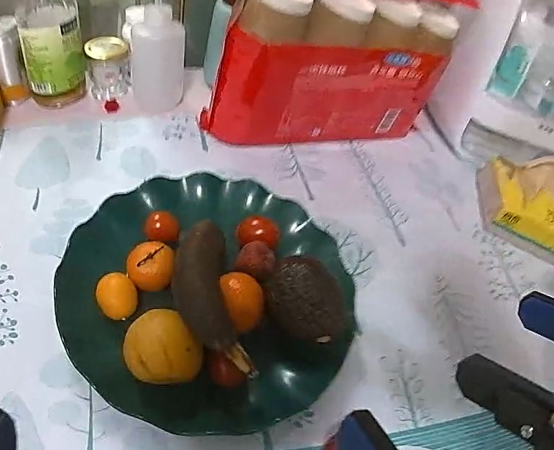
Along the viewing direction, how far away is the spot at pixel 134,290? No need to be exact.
314 mm
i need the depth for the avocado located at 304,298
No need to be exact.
309 mm
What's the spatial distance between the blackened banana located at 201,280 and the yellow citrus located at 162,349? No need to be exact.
52 mm
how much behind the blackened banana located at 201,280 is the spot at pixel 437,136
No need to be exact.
319 mm
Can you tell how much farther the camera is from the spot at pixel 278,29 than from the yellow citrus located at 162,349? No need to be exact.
100 mm
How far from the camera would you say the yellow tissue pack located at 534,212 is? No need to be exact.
466 mm
